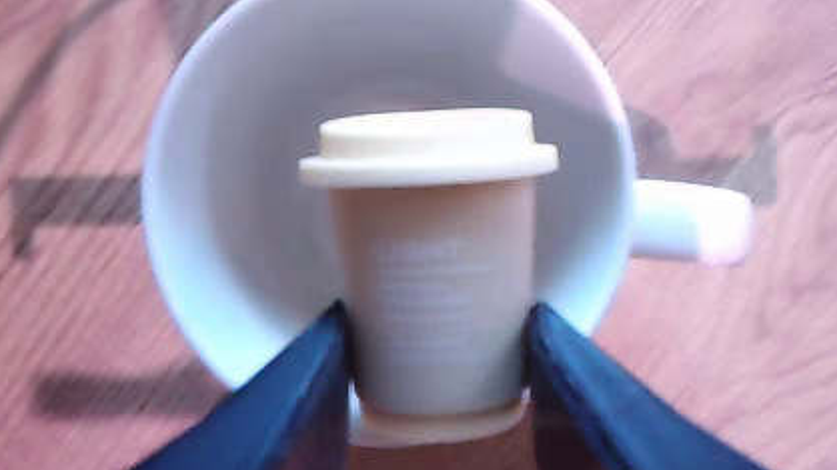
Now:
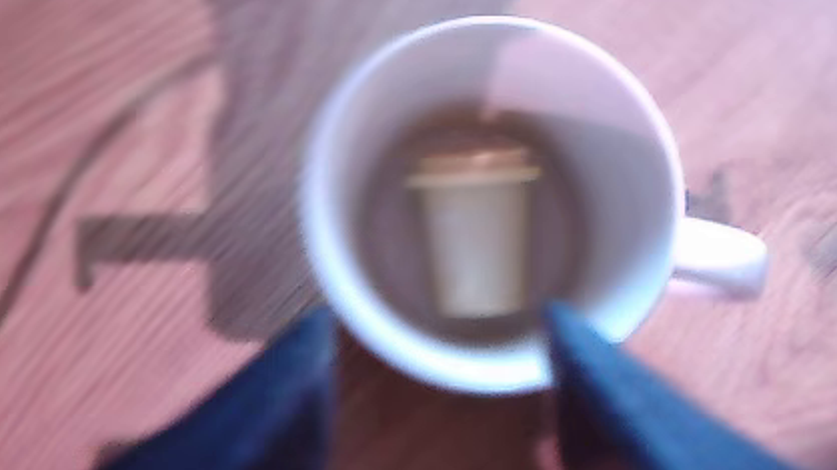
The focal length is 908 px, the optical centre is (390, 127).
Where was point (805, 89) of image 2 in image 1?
out of view
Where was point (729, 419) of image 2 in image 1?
[725, 380]
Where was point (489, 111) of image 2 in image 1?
[395, 59]
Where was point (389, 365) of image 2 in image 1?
hidden
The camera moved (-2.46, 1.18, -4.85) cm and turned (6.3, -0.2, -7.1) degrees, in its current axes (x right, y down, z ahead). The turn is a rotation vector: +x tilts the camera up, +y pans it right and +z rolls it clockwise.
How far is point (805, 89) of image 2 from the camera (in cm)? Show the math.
In image 1: out of view, so can't triangulate
Estimated depth ≈ 28.4 cm
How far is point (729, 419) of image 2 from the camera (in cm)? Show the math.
In image 1: (725, 380)
Lens distortion: small
With the camera's turn undone = (725, 380) rotated by (-6.3, 0.2, 7.1) degrees = (701, 534)
Shift in y = 534 - 419 = 115 px
Pixels from centre = 534 - 127 = 407 px
Depth = (focal length * move down - pixels from centre * move ahead) / shift = (908 * 1.18 - 407 * (-4.85)) / 115 = (1071.44 - (-1973.95)) / 115 = 3045.39 / 115 = 26.5 cm
